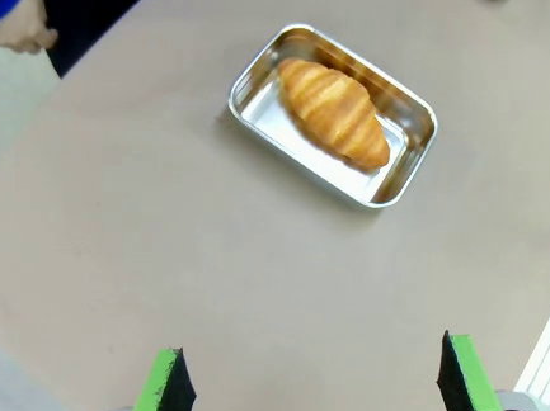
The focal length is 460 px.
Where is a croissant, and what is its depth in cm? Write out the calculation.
Location: (332, 107)
Edges: (278, 70), (389, 151)
Apparent span = √((389 − 278)² + (151 − 70)²) = 137 px
Physical span ≈ 13.9 cm
Distance from the camera = focal length × physical span ÷ apparent span = 460 × 13.9 ÷ 137 = 46.7 cm
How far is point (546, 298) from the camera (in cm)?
48.5
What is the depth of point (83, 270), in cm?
40.6
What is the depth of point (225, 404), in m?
0.41
